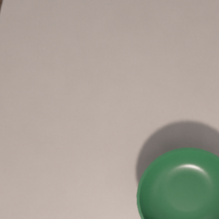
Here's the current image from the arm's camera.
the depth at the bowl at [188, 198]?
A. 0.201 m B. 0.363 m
B. 0.363 m
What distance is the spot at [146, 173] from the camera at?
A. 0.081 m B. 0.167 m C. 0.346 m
C. 0.346 m
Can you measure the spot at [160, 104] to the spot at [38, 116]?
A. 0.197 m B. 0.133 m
B. 0.133 m
